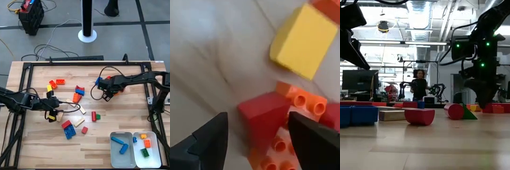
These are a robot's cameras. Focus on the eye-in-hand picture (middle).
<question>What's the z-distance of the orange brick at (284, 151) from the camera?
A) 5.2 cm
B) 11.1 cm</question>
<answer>B)</answer>
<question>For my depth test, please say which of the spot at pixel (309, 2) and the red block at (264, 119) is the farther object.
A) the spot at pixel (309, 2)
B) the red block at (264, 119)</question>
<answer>A)</answer>
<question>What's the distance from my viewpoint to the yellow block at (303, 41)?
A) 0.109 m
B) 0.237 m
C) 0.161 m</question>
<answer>A)</answer>
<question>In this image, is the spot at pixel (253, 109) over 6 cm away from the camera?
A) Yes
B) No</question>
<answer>A)</answer>
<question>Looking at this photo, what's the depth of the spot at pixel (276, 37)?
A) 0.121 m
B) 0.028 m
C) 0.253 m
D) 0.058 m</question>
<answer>A)</answer>
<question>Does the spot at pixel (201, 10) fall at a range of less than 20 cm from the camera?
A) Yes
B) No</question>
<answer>A)</answer>
